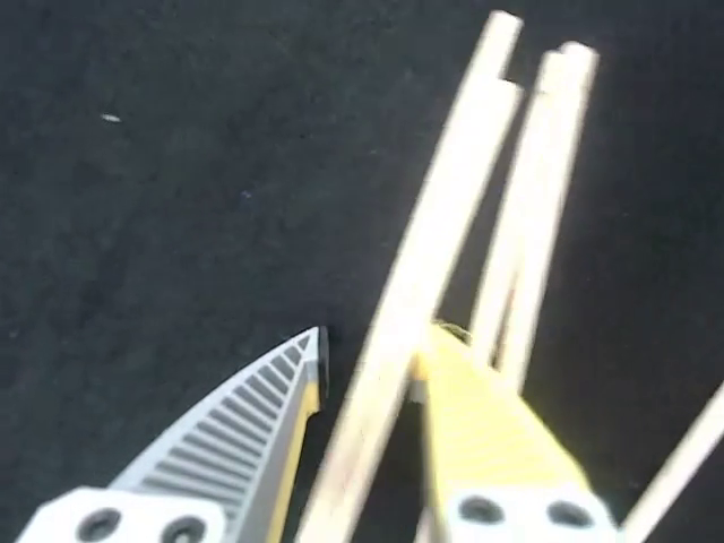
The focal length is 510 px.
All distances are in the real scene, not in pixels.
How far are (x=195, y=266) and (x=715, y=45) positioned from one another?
13.0cm

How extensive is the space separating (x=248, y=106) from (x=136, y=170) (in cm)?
2.9

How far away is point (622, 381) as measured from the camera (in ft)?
0.418

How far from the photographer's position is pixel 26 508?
127 mm

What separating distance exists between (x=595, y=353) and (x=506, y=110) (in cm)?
6.2

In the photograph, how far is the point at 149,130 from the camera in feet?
0.376

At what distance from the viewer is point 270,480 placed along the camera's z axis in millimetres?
91

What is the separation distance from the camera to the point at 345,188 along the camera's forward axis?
0.120 m

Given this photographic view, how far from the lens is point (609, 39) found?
11.5 centimetres

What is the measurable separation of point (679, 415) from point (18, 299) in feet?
0.533

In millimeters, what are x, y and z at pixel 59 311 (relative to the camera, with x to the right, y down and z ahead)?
(-67, 11, 120)

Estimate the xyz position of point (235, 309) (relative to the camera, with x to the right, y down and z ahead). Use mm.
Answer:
(-27, 11, 123)

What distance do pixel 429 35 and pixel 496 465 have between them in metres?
0.090

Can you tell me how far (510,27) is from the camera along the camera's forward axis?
11.5 cm

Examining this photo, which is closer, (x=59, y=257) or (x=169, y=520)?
(x=169, y=520)

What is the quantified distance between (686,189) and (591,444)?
0.066 meters

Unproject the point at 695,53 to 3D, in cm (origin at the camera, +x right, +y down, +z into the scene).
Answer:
(7.9, -4.8, 11.7)

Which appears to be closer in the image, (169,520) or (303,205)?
(169,520)

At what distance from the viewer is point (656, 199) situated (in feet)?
0.398

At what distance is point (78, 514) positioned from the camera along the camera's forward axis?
0.234 feet
